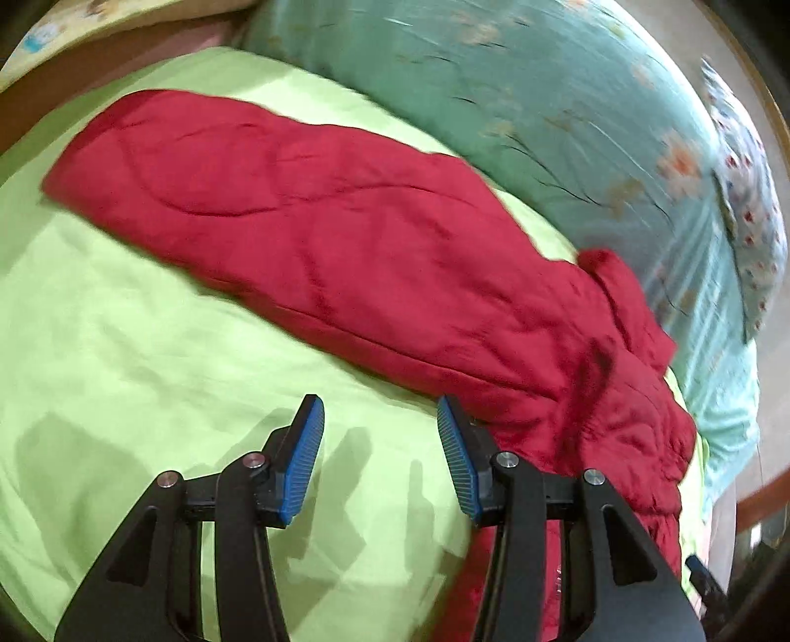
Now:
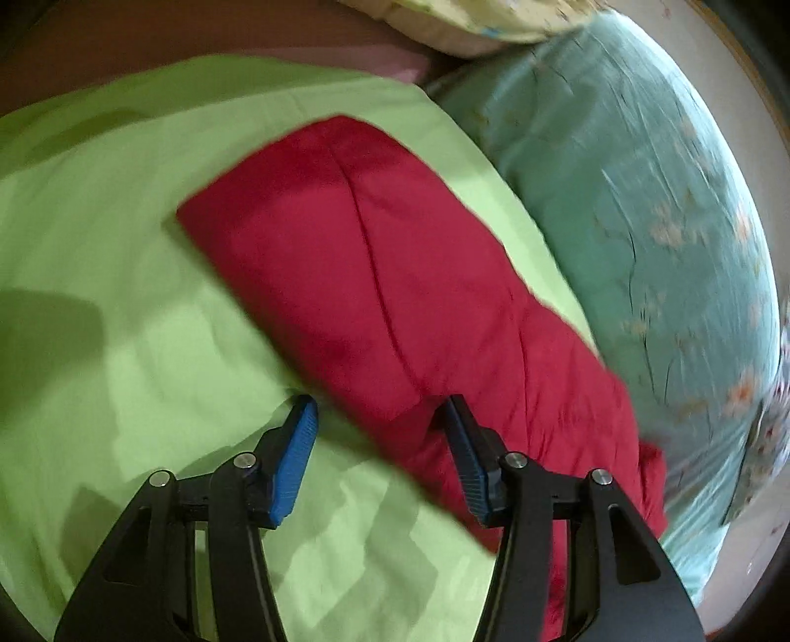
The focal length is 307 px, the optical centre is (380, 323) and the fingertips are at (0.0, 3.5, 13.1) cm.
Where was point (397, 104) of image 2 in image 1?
[190, 66]
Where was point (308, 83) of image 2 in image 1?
[117, 91]
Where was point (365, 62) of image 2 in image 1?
[163, 55]
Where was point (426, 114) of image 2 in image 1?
[220, 60]
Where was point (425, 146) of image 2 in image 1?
[213, 82]
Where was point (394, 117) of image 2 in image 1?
[186, 75]
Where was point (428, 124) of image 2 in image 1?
[220, 66]
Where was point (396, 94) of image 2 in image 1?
[192, 60]
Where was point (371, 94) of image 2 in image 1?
[166, 70]
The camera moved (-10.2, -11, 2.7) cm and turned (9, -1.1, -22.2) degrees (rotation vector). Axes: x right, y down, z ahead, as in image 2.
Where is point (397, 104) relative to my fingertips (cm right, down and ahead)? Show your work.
Match in image 1: (190, 66)
Lens distortion: too large to triangulate
Depth by eye ≈ 18.6 cm
Right of the camera ≈ 1.2 cm
Down from the camera ≈ -16.3 cm
From the fingertips = (right, down, depth) - fingertips = (1.2, -16.3, 18.6) - (0.0, 3.5, 13.1) = (1.2, -19.8, 5.5) cm
Is that point where the fingertips would close? no
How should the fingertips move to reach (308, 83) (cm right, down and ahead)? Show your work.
Match in image 1: (117, 91)
Lens distortion: too large to triangulate
Depth by eye ≈ 13.9 cm
Right of the camera ≈ -4.3 cm
Down from the camera ≈ -14.4 cm
From the fingertips = (right, down, depth) - fingertips = (-4.3, -14.4, 13.9) - (0.0, 3.5, 13.1) = (-4.3, -17.9, 0.8) cm
Is that point where the fingertips would close? no
